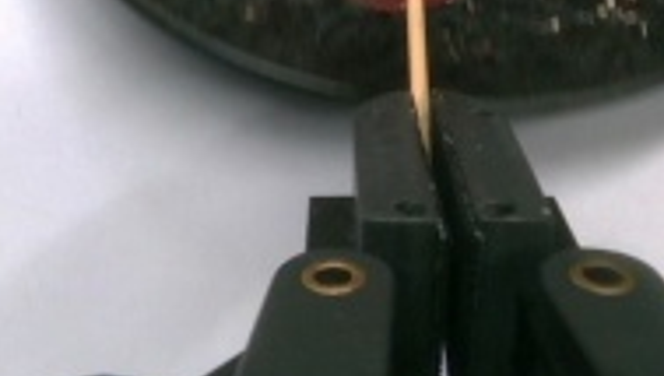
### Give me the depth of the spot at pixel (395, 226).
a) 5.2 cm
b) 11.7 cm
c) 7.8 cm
c

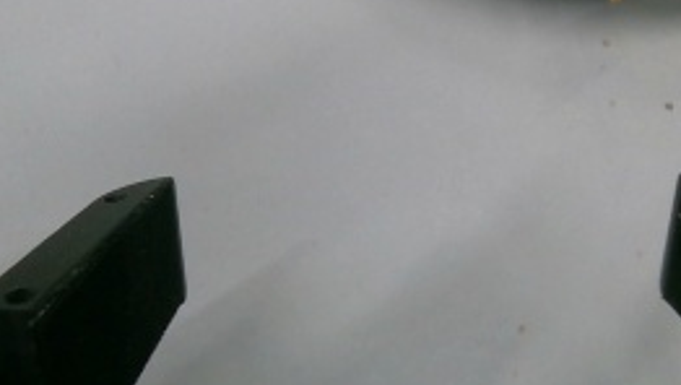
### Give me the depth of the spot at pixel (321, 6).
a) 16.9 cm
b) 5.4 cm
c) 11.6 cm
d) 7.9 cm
a

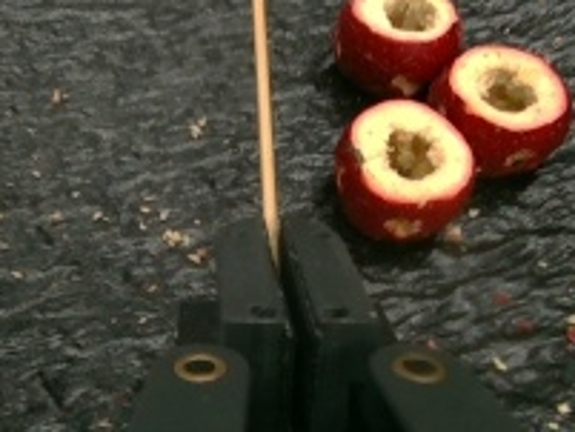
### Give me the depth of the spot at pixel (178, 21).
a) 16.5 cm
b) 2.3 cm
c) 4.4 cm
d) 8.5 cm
a

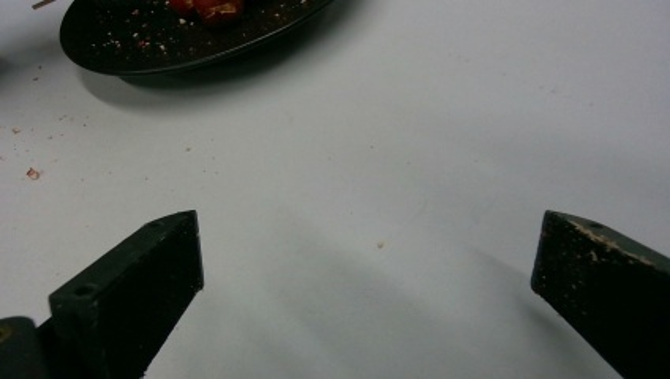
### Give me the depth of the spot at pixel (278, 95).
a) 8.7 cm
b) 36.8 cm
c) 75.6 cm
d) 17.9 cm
d

